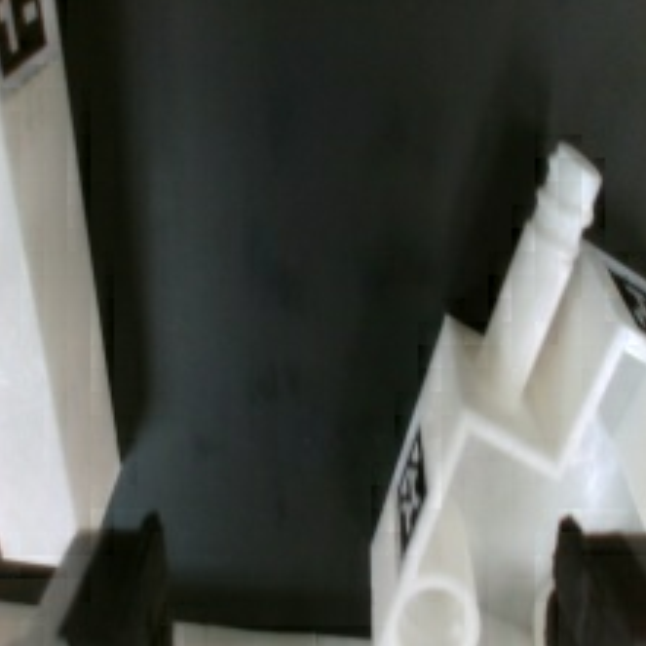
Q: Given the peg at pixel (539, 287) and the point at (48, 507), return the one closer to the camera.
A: peg at pixel (539, 287)
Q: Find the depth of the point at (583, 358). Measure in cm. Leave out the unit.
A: 13.7
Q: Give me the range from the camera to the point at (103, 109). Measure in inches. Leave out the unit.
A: 5.8
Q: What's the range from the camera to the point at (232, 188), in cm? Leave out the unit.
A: 15.2
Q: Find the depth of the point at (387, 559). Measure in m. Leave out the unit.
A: 0.177
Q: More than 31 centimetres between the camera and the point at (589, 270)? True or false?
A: False.
